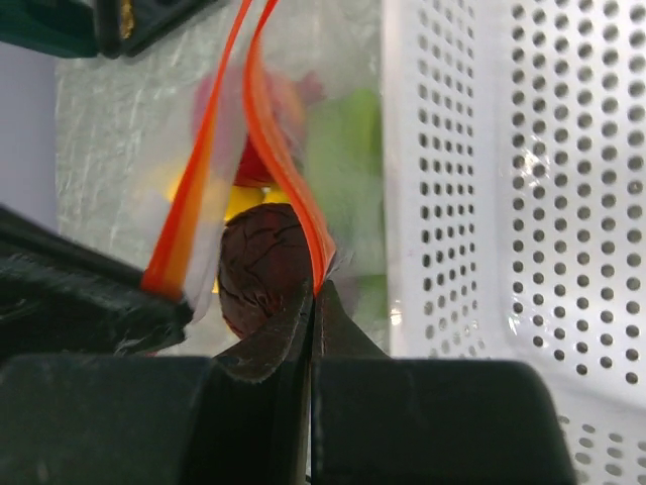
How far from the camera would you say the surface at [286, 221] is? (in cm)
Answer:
about 17 centimeters
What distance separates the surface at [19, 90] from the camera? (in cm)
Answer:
about 59 centimeters
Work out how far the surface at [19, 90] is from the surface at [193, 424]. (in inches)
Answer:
about 30 inches
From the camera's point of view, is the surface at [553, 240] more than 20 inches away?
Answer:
no
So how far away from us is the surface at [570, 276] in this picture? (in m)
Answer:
about 0.21 meters
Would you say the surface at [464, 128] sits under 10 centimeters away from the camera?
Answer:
no
